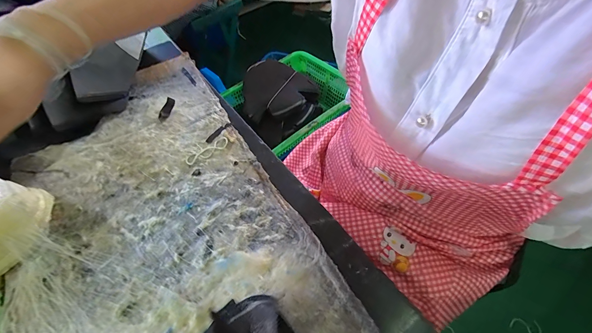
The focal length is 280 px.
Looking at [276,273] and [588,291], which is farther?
[588,291]

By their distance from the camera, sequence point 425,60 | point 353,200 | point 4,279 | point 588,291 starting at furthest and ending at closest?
1. point 588,291
2. point 353,200
3. point 4,279
4. point 425,60

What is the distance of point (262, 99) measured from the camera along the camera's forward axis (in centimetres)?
81.8

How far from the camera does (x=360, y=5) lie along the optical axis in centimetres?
23.6

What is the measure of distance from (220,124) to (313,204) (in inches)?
6.75

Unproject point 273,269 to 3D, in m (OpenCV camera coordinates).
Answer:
(-0.020, 0.095, 0.258)

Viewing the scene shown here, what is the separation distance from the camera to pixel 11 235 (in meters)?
0.262

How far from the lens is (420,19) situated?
0.190 metres

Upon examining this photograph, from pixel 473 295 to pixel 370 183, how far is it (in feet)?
0.602

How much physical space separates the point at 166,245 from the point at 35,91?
0.168 m

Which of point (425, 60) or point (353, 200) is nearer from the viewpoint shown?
point (425, 60)

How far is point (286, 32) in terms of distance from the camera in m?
2.130

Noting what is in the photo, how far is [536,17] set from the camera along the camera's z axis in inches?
6.18

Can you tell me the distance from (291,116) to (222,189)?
513 mm

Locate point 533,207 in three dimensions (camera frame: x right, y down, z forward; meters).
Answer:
(0.178, 0.031, 0.211)

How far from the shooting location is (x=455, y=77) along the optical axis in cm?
19.8

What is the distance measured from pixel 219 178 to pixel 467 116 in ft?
0.815

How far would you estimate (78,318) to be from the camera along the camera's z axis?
0.791 ft

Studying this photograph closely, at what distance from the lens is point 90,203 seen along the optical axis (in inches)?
12.34

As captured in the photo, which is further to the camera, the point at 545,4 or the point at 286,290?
the point at 286,290

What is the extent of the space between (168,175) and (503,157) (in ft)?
1.054

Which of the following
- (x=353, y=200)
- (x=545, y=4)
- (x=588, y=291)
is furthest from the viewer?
(x=588, y=291)

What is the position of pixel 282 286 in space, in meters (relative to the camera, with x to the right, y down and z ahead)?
(-0.012, 0.105, 0.247)
